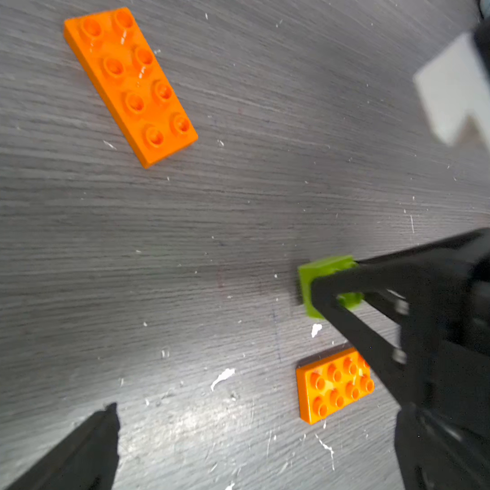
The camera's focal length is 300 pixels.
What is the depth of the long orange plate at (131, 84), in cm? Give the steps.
Physical span ≈ 3.3 cm
Edge pixels: (101, 97), (159, 65)
Span in pixels = √((159 - 101)² + (97 - 65)²) = 66 px
Depth = focal length · physical span / span in pixels = 300 · 3.3 / 66 = 15.0 cm
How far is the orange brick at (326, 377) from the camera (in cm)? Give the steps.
Physical span ≈ 3.6 cm
Edge pixels: (318, 360), (342, 408)
Span in pixels = √((342 - 318)² + (408 - 360)²) = 54 px
Depth = focal length · physical span / span in pixels = 300 · 3.6 / 54 = 20.0 cm
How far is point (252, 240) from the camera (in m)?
0.186
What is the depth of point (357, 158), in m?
0.250
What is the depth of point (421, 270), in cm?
10.5
